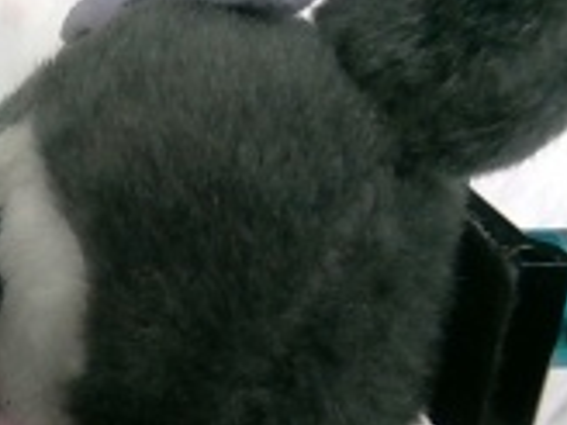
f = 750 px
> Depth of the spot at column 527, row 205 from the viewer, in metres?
0.160 metres.
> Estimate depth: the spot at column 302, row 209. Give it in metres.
0.075 metres.
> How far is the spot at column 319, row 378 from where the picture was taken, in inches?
3.2 inches.
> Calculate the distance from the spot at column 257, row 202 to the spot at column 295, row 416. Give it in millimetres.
24 millimetres.
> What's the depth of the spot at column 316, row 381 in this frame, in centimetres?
8.1 centimetres.
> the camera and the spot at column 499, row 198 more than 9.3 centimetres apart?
Yep.
